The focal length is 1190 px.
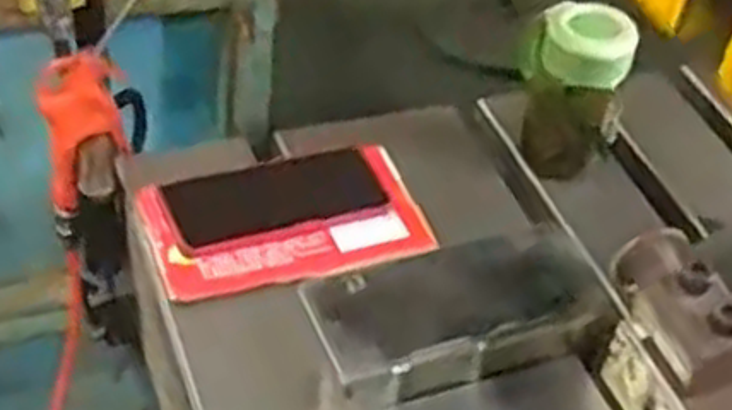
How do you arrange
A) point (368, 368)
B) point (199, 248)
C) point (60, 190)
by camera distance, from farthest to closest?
point (60, 190) → point (199, 248) → point (368, 368)

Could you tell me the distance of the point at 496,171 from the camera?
42.65 inches

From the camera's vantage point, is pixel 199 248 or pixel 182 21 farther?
pixel 182 21

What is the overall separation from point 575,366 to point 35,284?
0.86 m

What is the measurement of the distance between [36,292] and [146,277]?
22.76 inches

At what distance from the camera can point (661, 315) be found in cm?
64.0

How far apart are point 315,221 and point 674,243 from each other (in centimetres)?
28.9

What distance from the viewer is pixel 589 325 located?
671 millimetres

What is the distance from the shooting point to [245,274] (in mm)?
830

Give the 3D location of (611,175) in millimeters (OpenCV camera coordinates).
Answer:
(197, -24, 964)

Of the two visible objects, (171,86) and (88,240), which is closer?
(88,240)

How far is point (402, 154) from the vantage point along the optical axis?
3.352 feet

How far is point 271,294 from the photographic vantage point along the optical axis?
818mm

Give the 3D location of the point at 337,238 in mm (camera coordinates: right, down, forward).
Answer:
(-21, 24, 863)

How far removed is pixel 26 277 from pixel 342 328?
826 millimetres

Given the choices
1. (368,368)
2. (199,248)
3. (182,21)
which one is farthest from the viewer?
(182,21)

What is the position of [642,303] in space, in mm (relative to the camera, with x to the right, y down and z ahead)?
(149, 53, 646)

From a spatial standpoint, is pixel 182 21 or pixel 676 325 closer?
pixel 676 325

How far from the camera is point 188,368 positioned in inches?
31.13

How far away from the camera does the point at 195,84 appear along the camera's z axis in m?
1.27

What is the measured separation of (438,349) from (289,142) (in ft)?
1.16

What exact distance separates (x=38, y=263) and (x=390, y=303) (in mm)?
803

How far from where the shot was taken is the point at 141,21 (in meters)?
1.20
